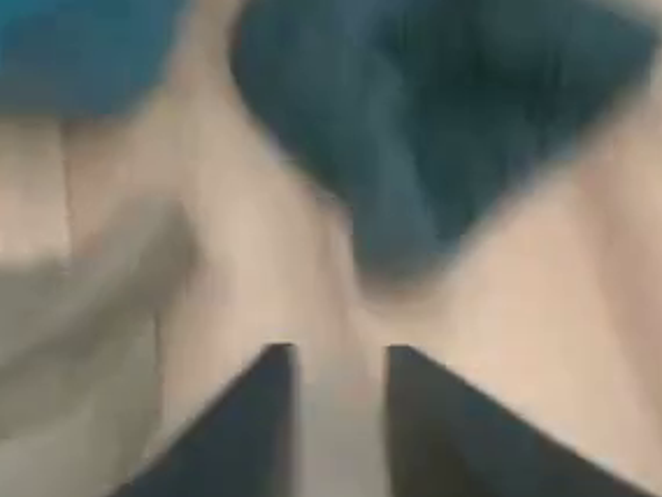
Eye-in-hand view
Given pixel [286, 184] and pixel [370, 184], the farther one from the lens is pixel [286, 184].
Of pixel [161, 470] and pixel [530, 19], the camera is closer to pixel [161, 470].
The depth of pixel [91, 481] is 0.340 m.
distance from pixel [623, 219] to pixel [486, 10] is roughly 0.117 m
